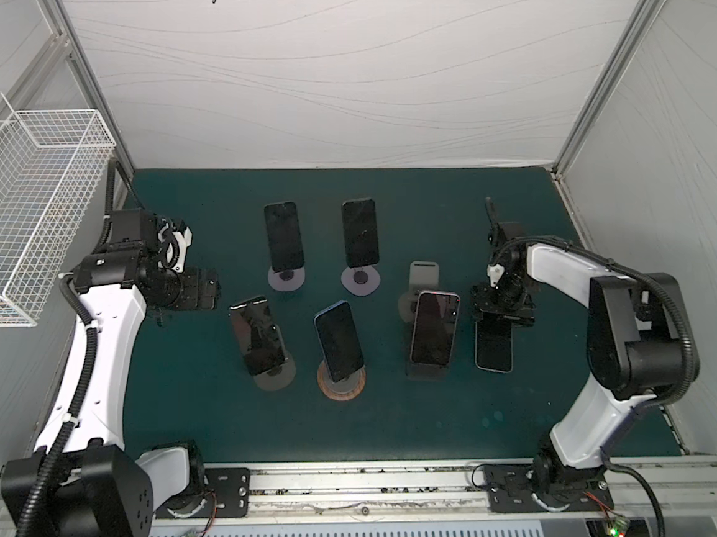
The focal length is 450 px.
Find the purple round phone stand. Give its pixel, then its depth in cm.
(360, 281), 102.3 cm
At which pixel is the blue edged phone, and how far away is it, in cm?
(336, 331), 78.4 cm
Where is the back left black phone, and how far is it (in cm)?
(284, 239), 96.0 cm
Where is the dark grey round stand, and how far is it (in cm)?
(279, 378), 87.9 cm
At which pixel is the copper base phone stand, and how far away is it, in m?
(348, 387), 0.863 m
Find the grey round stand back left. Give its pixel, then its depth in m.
(292, 280), 1.023 m
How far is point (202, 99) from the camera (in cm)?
110.2
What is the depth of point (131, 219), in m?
0.619
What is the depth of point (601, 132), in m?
1.138
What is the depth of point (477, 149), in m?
1.245
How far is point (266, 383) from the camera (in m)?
0.873
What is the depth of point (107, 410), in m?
0.425
